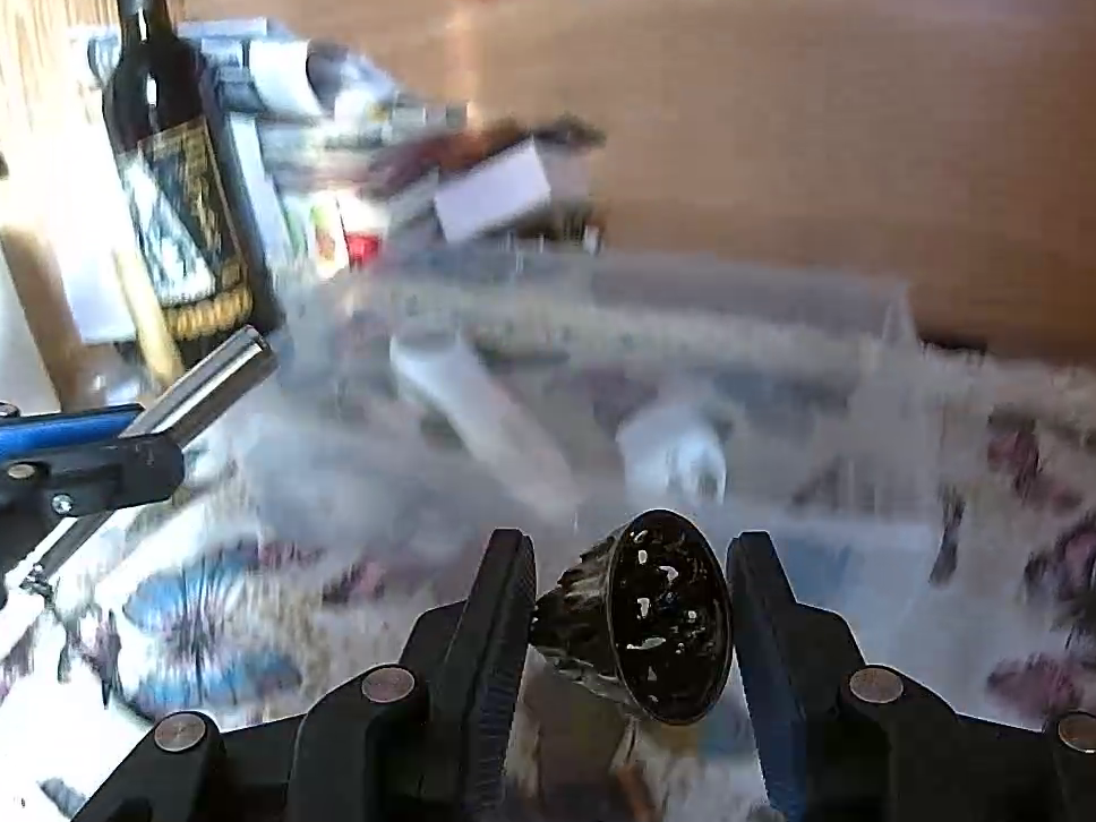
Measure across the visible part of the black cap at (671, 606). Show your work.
Real span ≈ 3.1 cm
Endpoints: (589, 689), (718, 560)
Span in the image = √((718 − 589)² + (689 − 560)²) = 182 px
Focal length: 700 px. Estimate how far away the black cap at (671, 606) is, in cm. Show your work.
Depth = focal length × real span ÷ span in the image = 700 × 3.1 ÷ 182 = 11.9 cm
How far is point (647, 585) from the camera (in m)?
0.11
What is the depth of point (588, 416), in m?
0.34
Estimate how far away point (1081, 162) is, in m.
0.33
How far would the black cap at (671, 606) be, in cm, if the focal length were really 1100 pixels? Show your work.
Depth = focal length × real span ÷ span in the image = 1100 × 3.1 ÷ 182 = 18.7 cm
